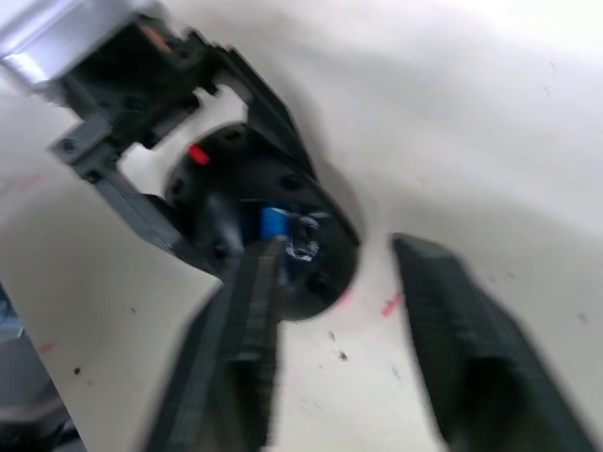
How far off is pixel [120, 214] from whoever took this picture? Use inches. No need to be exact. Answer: Approximately 6 in
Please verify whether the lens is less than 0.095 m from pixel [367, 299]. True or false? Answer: False
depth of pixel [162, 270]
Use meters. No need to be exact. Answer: Approximately 0.19 m
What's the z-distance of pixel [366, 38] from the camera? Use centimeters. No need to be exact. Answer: Approximately 21 cm
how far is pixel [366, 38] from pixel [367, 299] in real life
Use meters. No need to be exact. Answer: Approximately 0.15 m
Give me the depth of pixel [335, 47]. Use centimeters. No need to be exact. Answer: Approximately 21 cm
